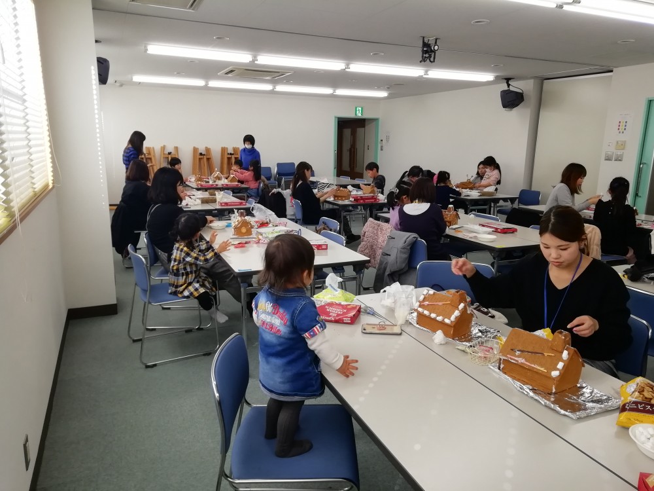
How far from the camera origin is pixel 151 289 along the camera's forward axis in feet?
11.6

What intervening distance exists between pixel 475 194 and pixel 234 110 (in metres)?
6.72

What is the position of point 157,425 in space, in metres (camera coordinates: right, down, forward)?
(-0.96, 1.02, 2.56)

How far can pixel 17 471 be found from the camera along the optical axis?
177cm

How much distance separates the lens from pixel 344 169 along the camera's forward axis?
14555 mm

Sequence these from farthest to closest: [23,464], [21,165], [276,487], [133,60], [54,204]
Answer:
[133,60]
[54,204]
[21,165]
[23,464]
[276,487]

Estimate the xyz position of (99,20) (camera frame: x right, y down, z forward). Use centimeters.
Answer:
(-243, -240, 481)

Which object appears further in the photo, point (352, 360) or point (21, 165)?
point (21, 165)

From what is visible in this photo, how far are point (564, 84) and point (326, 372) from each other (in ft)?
28.0

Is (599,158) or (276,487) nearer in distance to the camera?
(276,487)

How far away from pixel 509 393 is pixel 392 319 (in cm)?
72

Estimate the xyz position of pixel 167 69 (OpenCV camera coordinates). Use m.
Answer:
(-2.80, -3.09, 7.89)

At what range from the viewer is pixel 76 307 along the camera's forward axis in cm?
403

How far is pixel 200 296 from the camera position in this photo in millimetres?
3334

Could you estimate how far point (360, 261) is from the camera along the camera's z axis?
10.9 ft

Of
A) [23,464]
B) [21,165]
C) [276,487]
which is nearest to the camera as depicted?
[276,487]

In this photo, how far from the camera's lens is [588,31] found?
4.92 m

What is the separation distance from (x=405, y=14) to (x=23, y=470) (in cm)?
458

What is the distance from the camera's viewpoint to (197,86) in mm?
10039

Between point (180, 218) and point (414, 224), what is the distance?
196cm

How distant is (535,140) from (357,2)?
600 centimetres

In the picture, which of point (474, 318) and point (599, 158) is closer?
point (474, 318)

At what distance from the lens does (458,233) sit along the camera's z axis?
4.34 metres
